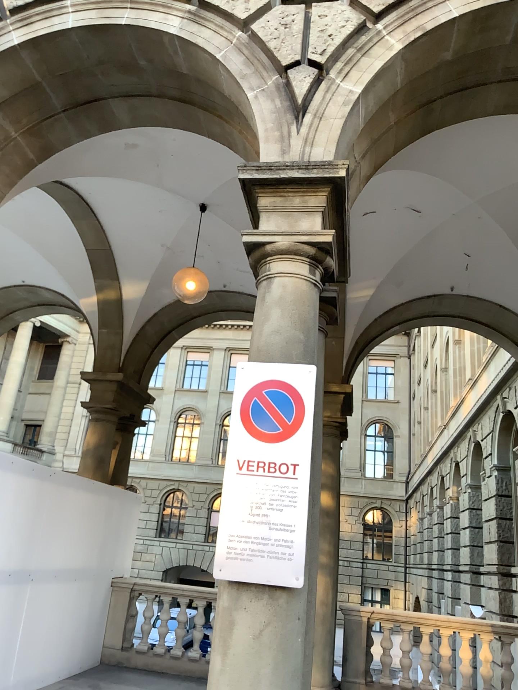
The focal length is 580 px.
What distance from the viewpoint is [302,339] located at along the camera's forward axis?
119 inches

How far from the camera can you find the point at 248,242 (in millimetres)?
3188

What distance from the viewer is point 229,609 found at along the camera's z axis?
249 cm

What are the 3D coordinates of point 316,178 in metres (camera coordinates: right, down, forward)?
(0.32, -0.89, 3.20)

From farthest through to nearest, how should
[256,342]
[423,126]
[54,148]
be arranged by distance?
[54,148], [423,126], [256,342]

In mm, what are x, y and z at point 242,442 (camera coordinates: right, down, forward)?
(-72, 496, 2738)

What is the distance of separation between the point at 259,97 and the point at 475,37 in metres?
1.52

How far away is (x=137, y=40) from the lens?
398 cm

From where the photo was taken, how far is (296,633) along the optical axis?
2945 millimetres

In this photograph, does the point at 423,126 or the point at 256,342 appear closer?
the point at 256,342

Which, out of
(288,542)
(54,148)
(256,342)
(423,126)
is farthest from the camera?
(54,148)

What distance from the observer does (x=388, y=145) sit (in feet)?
13.9

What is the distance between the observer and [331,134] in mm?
3361

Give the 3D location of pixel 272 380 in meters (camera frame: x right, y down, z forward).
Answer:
(0.07, 0.21, 2.80)

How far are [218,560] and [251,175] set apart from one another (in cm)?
205

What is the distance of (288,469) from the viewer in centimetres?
265

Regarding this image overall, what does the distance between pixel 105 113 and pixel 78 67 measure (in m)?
0.48

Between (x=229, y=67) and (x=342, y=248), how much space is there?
136cm

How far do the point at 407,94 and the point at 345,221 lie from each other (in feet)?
3.62

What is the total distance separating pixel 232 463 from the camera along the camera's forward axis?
269cm

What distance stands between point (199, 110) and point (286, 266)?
205 cm

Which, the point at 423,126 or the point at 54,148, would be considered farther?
the point at 54,148
